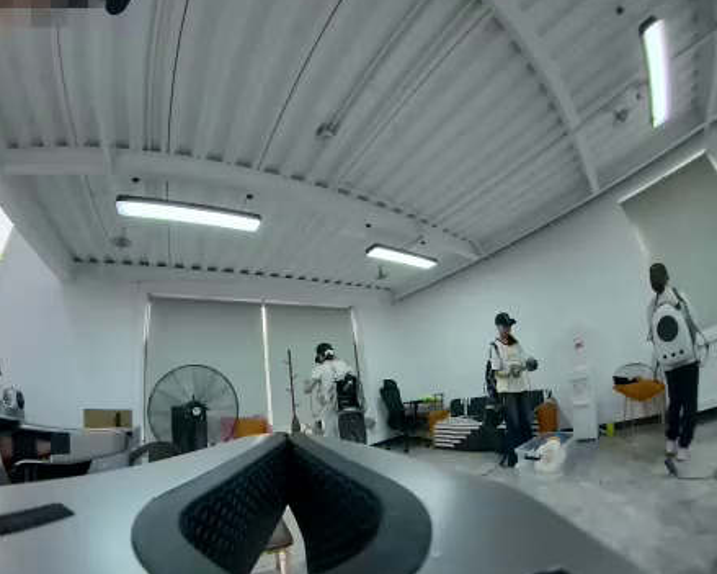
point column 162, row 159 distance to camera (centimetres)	132.6
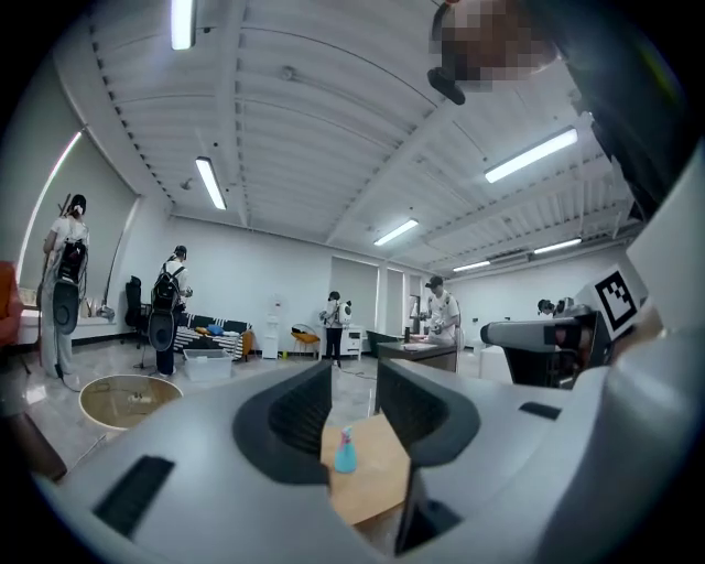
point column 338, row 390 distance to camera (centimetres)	192.8
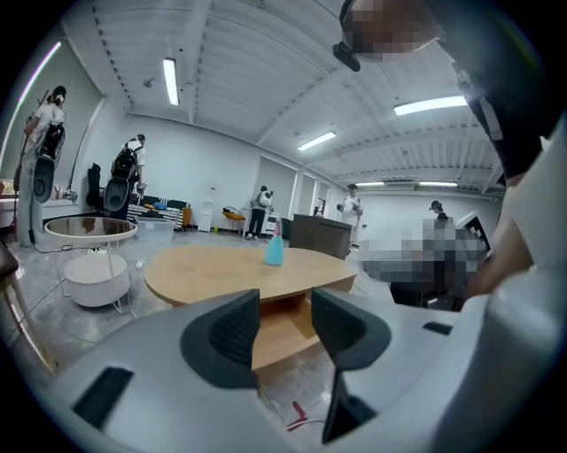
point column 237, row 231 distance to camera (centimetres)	366.3
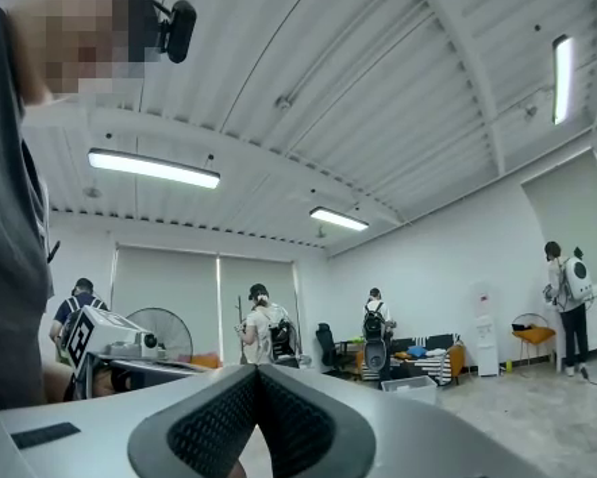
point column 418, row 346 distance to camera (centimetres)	292.2
